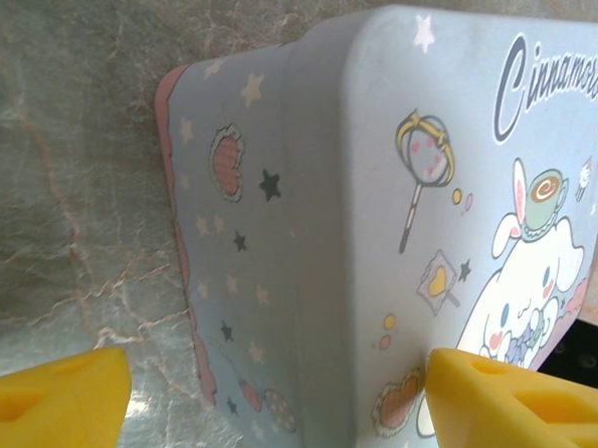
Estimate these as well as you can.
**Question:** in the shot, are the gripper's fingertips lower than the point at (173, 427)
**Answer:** no

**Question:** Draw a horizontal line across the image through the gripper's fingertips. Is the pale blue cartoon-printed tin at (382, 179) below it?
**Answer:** no

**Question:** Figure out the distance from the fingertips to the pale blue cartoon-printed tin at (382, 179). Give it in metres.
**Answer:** 0.05

